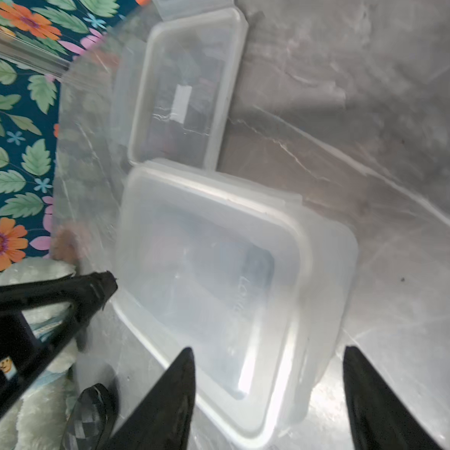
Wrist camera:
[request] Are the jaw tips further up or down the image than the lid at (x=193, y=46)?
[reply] The jaw tips are further down in the image.
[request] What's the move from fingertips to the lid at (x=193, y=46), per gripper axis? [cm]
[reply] Approximately 7.9 centimeters left, 11.9 centimeters up and 28.1 centimeters forward.
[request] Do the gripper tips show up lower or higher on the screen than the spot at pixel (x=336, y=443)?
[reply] The gripper tips are higher in the photo.
